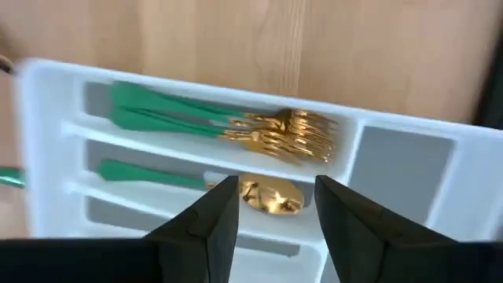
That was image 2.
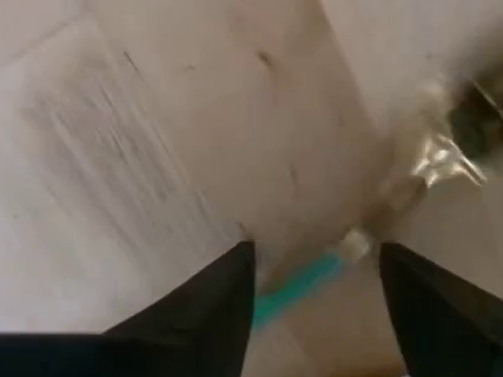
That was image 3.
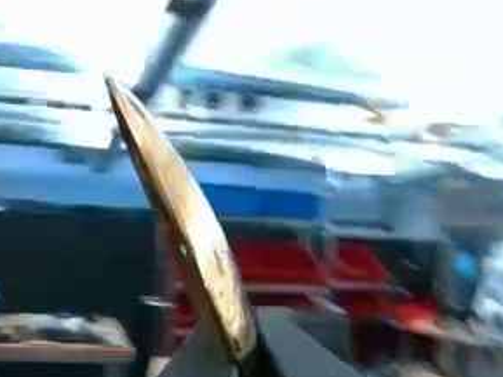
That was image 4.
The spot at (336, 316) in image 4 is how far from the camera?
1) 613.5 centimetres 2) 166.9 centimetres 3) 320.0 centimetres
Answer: 3
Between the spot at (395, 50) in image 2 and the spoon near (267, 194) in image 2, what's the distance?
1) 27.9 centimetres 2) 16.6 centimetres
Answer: 2
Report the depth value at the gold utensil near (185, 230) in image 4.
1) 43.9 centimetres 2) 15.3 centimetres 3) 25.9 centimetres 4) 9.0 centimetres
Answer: 4
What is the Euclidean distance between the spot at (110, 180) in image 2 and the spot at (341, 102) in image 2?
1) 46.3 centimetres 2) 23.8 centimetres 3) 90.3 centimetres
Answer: 2
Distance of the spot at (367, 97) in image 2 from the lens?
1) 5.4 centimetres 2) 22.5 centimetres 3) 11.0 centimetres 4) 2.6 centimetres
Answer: 2
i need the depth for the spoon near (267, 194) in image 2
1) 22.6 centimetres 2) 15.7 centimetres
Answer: 1
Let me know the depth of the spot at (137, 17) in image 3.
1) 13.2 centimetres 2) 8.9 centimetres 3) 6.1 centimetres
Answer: 2
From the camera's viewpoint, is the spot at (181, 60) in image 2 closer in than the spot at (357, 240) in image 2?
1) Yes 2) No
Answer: 2
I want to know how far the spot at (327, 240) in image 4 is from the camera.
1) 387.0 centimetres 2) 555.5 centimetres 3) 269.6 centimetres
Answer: 1
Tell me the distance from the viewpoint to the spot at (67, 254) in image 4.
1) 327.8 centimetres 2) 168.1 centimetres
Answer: 1
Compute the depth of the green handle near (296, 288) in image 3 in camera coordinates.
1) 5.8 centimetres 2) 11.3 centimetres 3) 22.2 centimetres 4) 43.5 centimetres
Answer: 2
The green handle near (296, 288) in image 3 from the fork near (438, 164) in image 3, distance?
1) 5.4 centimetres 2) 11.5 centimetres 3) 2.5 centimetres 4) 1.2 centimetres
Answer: 1
